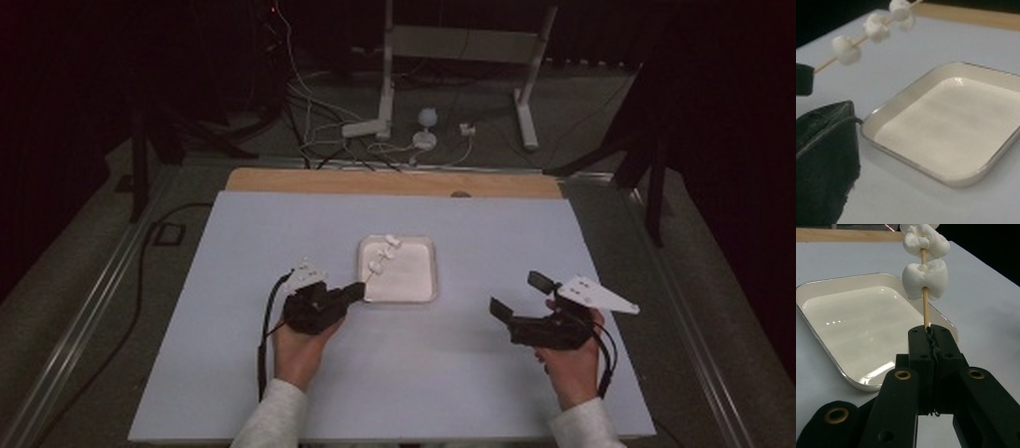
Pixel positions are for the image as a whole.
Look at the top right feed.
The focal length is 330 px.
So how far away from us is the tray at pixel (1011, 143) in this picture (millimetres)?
The depth is 278 millimetres.
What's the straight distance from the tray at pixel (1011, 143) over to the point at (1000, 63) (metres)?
0.157 metres or so.
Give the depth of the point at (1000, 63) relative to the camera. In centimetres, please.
Around 40.5 centimetres.
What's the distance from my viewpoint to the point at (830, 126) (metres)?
Close to 0.080 metres.
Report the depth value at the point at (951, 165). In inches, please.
The depth is 11.5 inches.
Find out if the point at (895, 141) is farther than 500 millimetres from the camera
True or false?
False.
